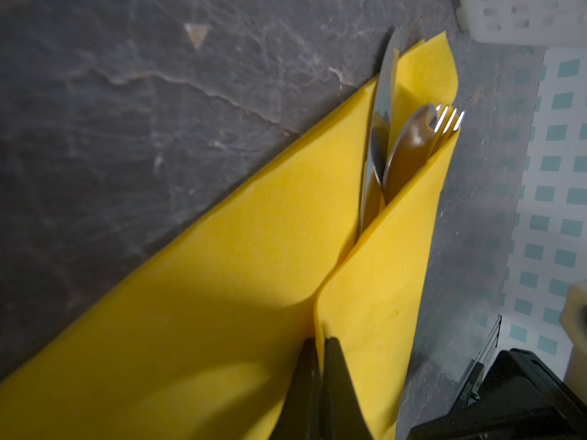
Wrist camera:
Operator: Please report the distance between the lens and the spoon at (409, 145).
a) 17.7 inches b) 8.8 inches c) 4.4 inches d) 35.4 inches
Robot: c
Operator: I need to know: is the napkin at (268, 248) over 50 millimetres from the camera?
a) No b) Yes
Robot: b
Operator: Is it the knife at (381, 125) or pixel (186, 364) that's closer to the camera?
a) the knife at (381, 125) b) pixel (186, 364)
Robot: b
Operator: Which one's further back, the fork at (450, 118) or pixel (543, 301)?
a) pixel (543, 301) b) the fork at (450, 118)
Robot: a
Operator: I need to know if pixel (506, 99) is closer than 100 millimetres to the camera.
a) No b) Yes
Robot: a
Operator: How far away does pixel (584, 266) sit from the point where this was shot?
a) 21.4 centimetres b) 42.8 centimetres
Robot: b
